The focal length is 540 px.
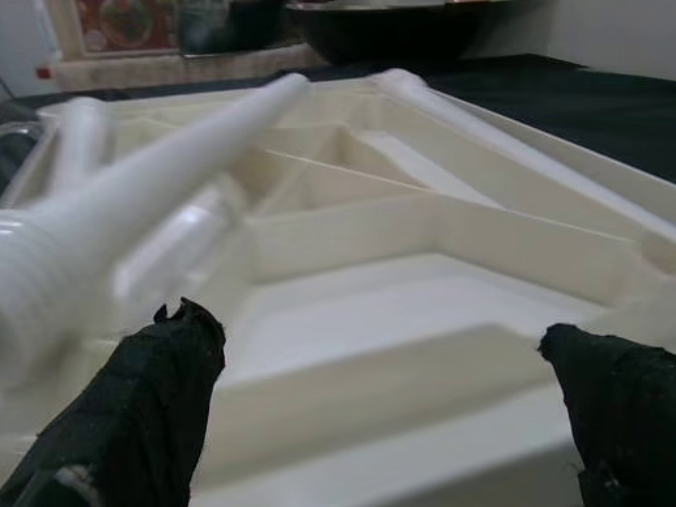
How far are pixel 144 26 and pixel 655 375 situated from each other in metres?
1.067

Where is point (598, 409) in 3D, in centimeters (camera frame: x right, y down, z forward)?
(4.2, 2.5, 8.3)

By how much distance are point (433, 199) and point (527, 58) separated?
25.98 inches

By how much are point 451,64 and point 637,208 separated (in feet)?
1.967

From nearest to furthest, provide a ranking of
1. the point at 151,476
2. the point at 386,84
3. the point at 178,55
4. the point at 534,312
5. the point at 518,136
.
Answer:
1. the point at 151,476
2. the point at 534,312
3. the point at 518,136
4. the point at 386,84
5. the point at 178,55

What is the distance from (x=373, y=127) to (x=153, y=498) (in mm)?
416

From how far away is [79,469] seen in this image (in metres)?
0.058

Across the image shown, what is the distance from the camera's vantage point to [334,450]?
152 mm

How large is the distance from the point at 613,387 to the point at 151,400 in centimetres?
6.7

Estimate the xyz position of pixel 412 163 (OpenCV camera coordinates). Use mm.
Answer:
(51, -60, 362)

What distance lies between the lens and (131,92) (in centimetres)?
72.3

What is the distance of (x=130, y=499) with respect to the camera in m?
0.065

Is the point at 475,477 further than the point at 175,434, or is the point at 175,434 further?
the point at 475,477

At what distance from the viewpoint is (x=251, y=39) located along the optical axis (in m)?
1.014

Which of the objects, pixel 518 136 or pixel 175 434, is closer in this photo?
pixel 175 434

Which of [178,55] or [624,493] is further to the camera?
[178,55]

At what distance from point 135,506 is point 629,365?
2.79 inches

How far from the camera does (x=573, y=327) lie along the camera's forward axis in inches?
3.83

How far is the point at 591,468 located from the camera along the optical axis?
0.276ft

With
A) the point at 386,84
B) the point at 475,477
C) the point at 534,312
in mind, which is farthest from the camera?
the point at 386,84

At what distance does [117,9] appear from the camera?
95.8 cm

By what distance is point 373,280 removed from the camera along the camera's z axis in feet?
0.842

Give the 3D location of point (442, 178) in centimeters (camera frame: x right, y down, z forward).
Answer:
(6.8, -4.8, 34.4)
